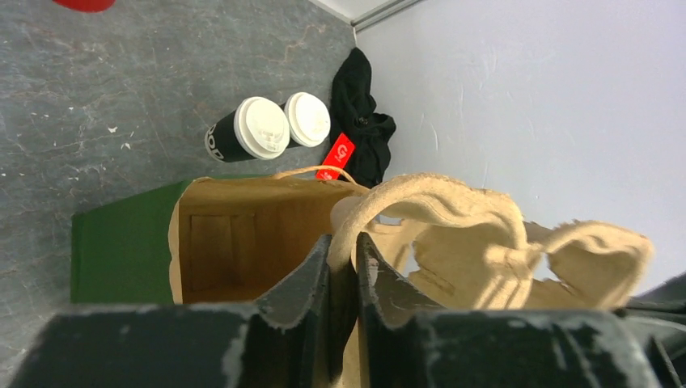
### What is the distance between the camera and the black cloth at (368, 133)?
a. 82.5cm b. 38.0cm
a

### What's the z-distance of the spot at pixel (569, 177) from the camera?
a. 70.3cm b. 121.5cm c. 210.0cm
a

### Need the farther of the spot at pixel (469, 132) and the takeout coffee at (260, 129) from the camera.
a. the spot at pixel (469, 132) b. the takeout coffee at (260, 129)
a

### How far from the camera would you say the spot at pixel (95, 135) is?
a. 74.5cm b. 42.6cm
b

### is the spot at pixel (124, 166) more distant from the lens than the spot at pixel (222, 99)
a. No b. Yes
a

